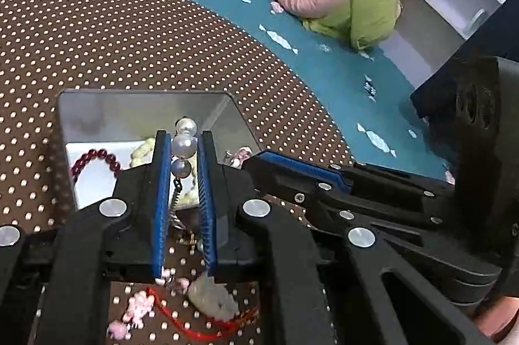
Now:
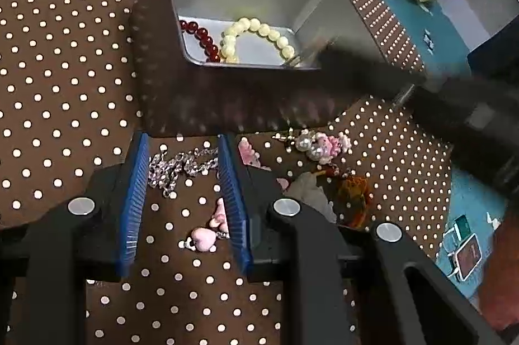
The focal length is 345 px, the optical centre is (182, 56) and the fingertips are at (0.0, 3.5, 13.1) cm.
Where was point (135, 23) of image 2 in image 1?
[51, 154]
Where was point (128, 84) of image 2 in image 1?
[49, 210]
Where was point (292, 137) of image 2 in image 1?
[194, 241]
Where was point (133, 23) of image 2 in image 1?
[51, 153]
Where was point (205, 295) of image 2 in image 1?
out of view
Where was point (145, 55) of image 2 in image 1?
[61, 183]
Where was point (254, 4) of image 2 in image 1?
[163, 119]
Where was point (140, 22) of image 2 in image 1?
[55, 154]
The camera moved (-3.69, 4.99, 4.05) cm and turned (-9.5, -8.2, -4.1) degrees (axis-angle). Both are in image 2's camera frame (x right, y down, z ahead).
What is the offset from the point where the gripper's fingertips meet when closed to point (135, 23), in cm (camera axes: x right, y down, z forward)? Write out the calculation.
Match in image 1: (51, 154)
Lens distortion: too large to triangulate
Depth: about 21.7 cm
Right of the camera = (x - centre x) * depth / focal length = (135 - 182) * 21.7 / 345 = -3.0 cm
Down from the camera = (y - centre y) * depth / focal length = (23 - 56) * 21.7 / 345 = -2.1 cm
From the fingertips = (right, down, depth) - fingertips = (-3.0, -2.1, 21.7) - (0.0, 3.5, 13.1) = (-3.0, -5.6, 8.6) cm
Between the fingers? no
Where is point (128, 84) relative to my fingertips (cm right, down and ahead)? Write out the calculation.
Match in image 1: (49, 210)
Lens distortion: too large to triangulate
Depth: about 20.4 cm
Right of the camera = (x - centre x) * depth / focal length = (128 - 182) * 20.4 / 345 = -3.2 cm
Down from the camera = (y - centre y) * depth / focal length = (84 - 56) * 20.4 / 345 = 1.7 cm
From the fingertips = (right, down, depth) - fingertips = (-3.2, 1.7, 20.4) - (0.0, 3.5, 13.1) = (-3.2, -1.8, 7.3) cm
Between the fingers? no
